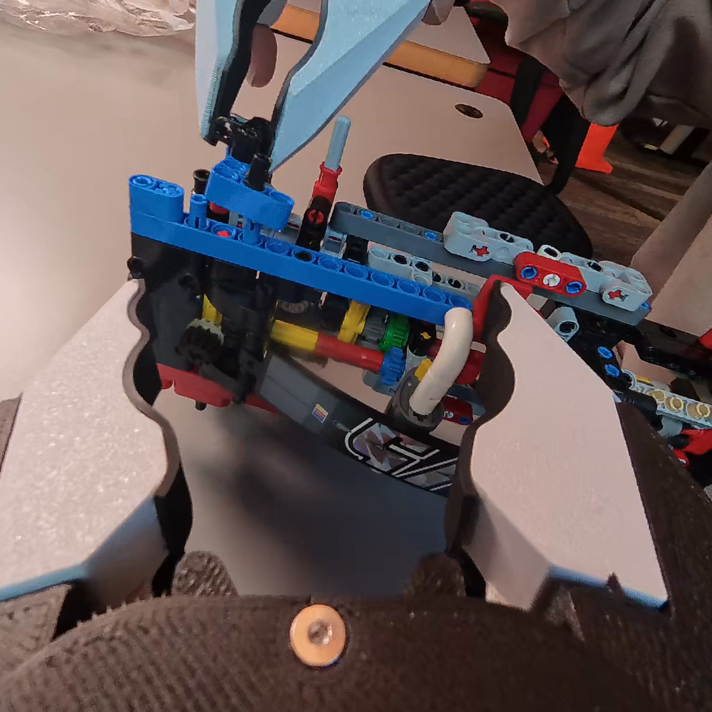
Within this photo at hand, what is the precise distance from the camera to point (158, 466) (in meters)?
0.073

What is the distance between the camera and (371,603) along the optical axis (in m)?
0.056

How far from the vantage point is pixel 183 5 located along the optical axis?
420 millimetres

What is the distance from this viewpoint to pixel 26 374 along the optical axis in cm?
19.4

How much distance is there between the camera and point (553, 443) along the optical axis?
83mm

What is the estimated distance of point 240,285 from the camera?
0.453ft

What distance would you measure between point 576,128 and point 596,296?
3.599ft

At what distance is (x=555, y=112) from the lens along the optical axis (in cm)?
107.3

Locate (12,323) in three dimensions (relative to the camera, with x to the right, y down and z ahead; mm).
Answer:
(-164, -16, 206)

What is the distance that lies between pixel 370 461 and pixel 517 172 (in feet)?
1.383

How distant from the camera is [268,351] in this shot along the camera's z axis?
147 mm

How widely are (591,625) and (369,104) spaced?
0.526 m

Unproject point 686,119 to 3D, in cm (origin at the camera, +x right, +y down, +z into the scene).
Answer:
(24.1, -17.7, 34.6)

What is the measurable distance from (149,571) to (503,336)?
8.3 centimetres
